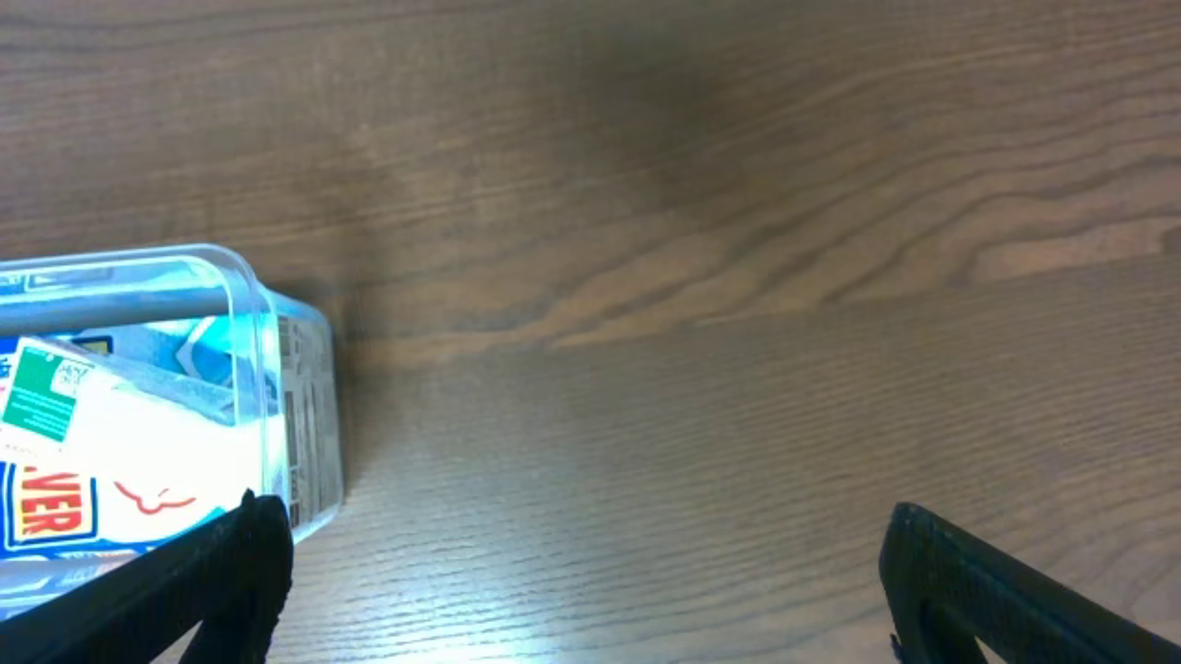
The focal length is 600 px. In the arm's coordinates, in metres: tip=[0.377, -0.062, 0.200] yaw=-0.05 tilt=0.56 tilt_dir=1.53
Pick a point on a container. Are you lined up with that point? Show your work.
Container: pixel (170, 307)
Going straight down, the gripper lands at: (589, 452)
Gap right in the image ≈ -0.192 m
Gap up in the image ≈ 0.066 m
Image right, in the arm's axes = (cos(yaw), sin(yaw)) = (cos(-0.05), sin(-0.05)) = (0.999, -0.050)
Image up, in the arm's axes = (-sin(yaw), cos(yaw)) = (0.050, 0.999)
Move = gap right × image right + gap up × image up = -0.192 × (0.999, -0.050) + 0.066 × (0.050, 0.999) = (-0.189, 0.076) m
Goal = tip + move = (0.377, -0.062) + (-0.189, 0.076) = (0.188, 0.014) m
Distance to move = √((-0.189)² + 0.076²) = 0.204 m
Lined up (within 0.02 m)? 0.204 ≥ 0.02, so no
